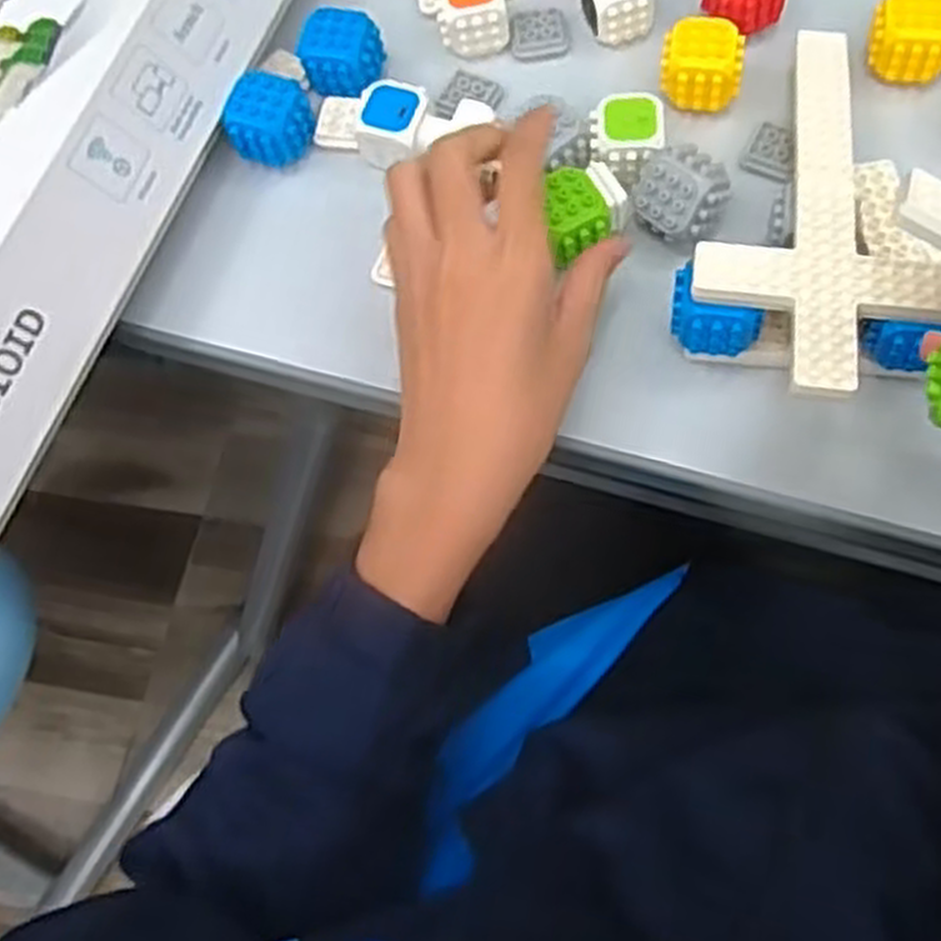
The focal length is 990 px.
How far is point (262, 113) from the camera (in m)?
0.455
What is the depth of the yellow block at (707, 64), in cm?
46.9
